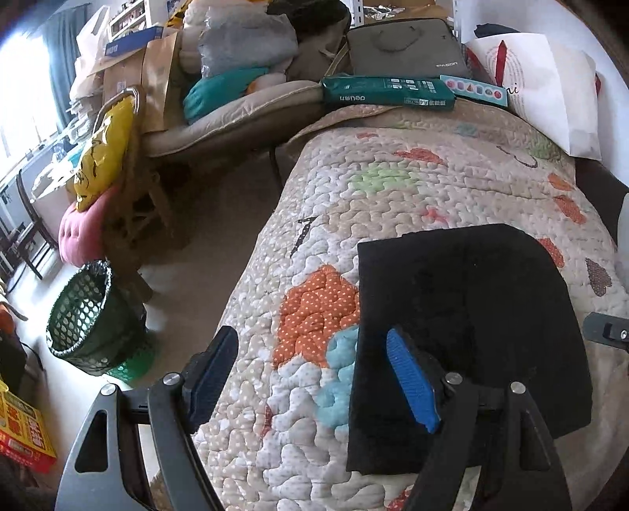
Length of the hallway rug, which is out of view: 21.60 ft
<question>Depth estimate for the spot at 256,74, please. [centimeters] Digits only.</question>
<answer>50.9</answer>
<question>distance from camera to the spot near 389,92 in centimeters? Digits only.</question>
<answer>43.4</answer>
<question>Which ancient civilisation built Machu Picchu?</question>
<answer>Machu Picchu was built by the Inca.</answer>
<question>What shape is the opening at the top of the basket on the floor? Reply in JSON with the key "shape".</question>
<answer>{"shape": "round"}</answer>
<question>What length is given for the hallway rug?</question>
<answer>21.60 ft</answer>
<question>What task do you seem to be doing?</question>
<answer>You seem to be folding or handling a dark piece of cloth on a bed.</answer>
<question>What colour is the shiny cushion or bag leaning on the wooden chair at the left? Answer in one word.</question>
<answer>Yellow</answer>
